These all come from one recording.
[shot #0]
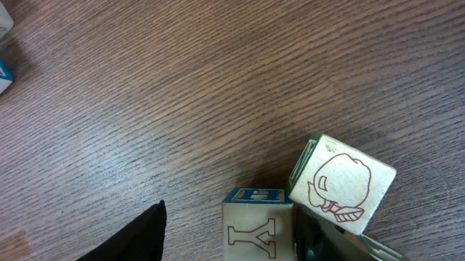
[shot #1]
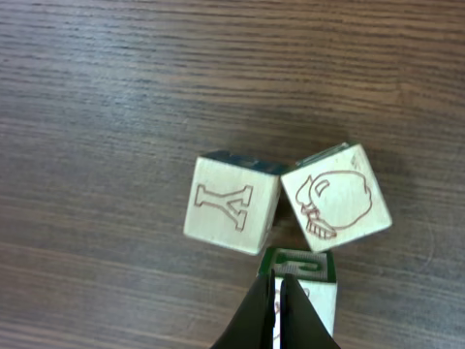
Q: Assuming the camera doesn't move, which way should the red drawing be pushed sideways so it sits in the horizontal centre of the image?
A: left
